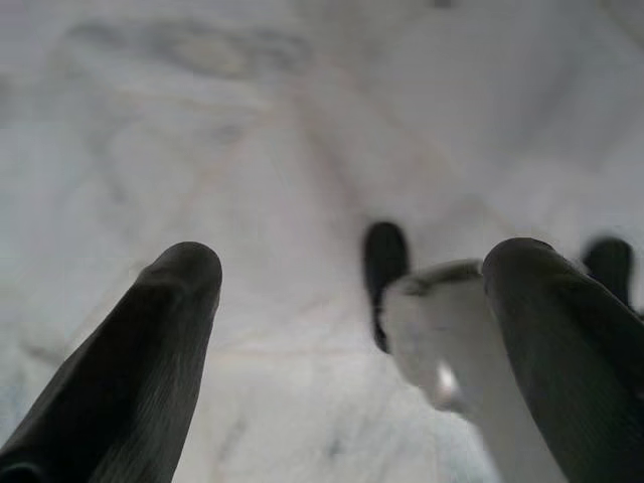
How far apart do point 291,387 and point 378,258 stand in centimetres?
24.6

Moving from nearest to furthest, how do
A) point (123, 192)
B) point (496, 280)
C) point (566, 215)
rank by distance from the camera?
point (496, 280) < point (566, 215) < point (123, 192)

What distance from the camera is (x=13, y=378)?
0.671 metres

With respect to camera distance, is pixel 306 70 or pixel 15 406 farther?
pixel 15 406

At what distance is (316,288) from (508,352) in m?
0.515

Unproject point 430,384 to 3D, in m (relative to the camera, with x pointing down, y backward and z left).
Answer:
(0.074, -0.209, -0.053)

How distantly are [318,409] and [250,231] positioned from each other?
285mm

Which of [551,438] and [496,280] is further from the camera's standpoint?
[496,280]

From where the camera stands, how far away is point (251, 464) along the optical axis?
2.087 feet

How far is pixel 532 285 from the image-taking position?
81 millimetres

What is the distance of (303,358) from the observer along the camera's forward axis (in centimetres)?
61.2

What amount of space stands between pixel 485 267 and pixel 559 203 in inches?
21.36

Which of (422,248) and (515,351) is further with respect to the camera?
(422,248)

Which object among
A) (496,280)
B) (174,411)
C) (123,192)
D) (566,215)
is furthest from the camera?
(123,192)

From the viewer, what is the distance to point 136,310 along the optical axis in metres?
0.070

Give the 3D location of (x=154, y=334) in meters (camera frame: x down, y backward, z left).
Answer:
(0.015, -0.066, 0.028)

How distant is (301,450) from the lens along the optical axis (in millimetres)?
626

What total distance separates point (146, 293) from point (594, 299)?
0.259 feet

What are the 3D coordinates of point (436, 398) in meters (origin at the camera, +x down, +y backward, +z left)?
(0.079, -0.204, -0.055)

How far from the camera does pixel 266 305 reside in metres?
0.611

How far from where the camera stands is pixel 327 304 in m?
0.602

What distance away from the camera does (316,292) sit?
1.975 feet
